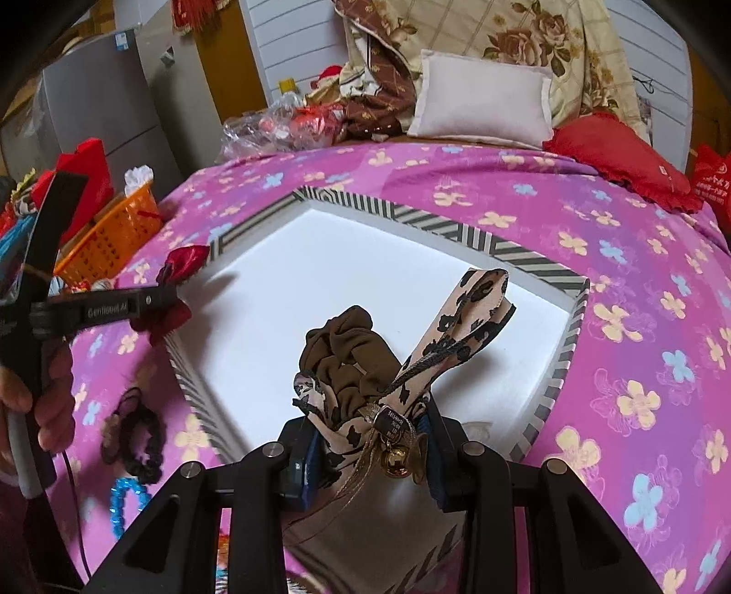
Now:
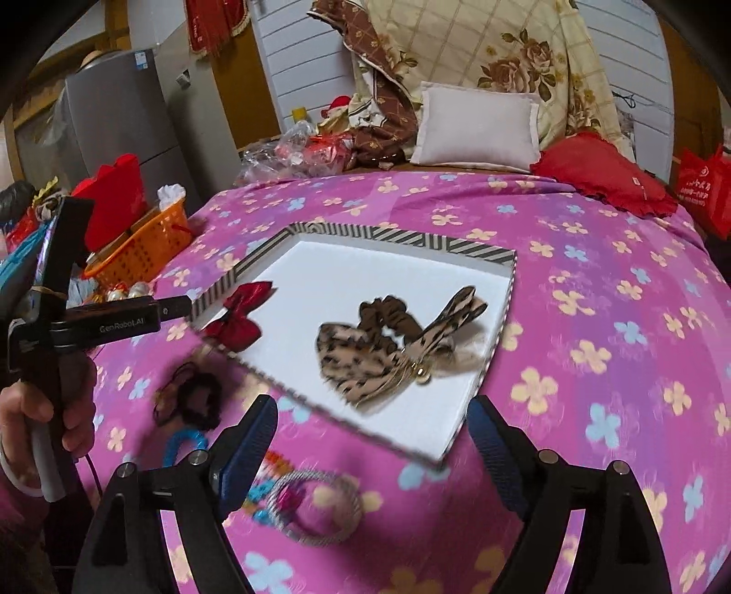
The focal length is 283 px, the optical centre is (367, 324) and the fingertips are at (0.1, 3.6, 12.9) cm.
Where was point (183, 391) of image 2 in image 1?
[126, 427]
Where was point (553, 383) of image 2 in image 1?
[596, 449]
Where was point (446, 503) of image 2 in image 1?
out of view
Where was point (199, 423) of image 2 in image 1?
[139, 474]
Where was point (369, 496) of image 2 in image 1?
out of view
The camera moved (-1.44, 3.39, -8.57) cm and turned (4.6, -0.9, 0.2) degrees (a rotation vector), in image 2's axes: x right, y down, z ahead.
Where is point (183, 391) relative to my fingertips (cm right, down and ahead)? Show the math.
Match in image 1: (126, 427)
Lens distortion: too large to triangulate
Depth by eye ~ 24.3 cm
Right of the camera ~ -19.2 cm
Down from the camera ~ 7.0 cm
Offset = (right, down, depth) - fingertips = (-19.2, 7.0, 24.3) - (0.1, 3.6, 12.9) = (-19.3, 3.4, 11.4) cm
If I closed now, would that point be between the fingertips? no
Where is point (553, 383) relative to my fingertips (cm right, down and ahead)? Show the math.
Match in image 1: (596, 449)
Lens distortion: too large to triangulate
Depth by eye ~ 19.1 cm
Right of the camera ~ 15.3 cm
Down from the camera ~ 4.8 cm
Offset = (right, down, depth) - fingertips = (15.3, 4.8, 19.1) - (0.1, 3.6, 12.9) = (15.2, 1.2, 6.2) cm
If I closed now, would that point be between the fingertips? no
